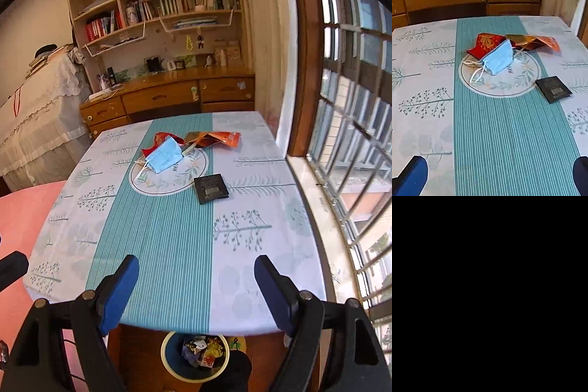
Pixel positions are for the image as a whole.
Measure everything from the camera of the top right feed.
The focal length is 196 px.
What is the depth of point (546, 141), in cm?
35.3
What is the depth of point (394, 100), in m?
0.404
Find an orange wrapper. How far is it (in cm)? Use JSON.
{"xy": [539, 42], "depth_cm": 50.0}
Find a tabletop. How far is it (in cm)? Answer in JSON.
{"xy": [423, 120], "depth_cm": 37.5}
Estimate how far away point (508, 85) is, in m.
0.441
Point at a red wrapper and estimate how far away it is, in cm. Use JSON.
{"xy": [485, 43], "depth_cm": 49.7}
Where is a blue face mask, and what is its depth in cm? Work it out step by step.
Pixel: (498, 56)
Edges: (485, 70), (512, 48)
Apparent size = sqrt((512 - 485)**2 + (70 - 48)**2) = 35 px
True size ~ 8.7 cm
Depth = focal length * true size / apparent size = 196 * 8.7 / 35 = 48.7 cm
